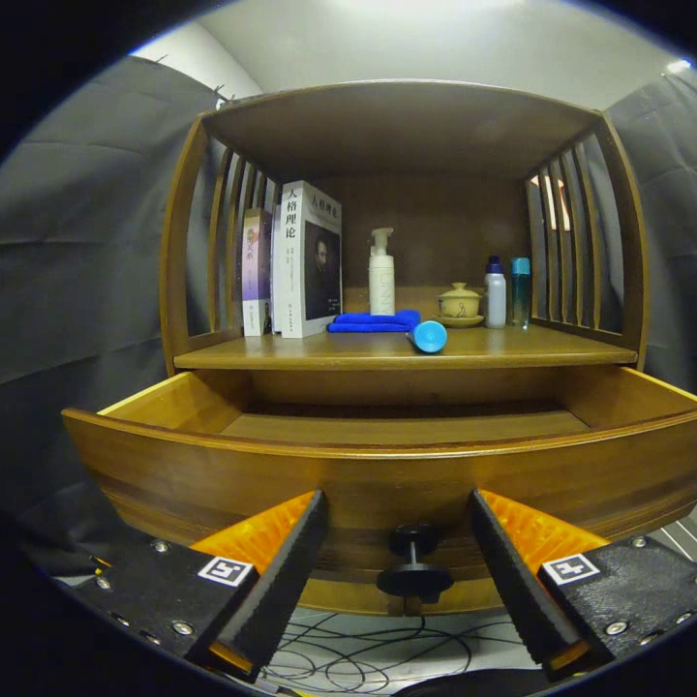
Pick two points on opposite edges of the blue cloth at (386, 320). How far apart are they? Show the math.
Actual size ≈ 14.2 cm
Edge pixels: (331, 322), (420, 320)
Size in pixels = √((420 - 331)² + (322 - 320)²) = 89 px
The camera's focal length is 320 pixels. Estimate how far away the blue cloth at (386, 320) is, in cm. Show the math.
Distance = focal length · actual size / size in pixels = 320 · 14.2 / 89 = 51.1 cm
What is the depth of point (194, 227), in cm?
76.8
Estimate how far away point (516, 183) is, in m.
0.562
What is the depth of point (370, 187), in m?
0.576
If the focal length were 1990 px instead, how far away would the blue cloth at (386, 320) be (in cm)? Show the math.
Distance = focal length · actual size / size in pixels = 1990 · 14.2 / 89 = 317.5 cm
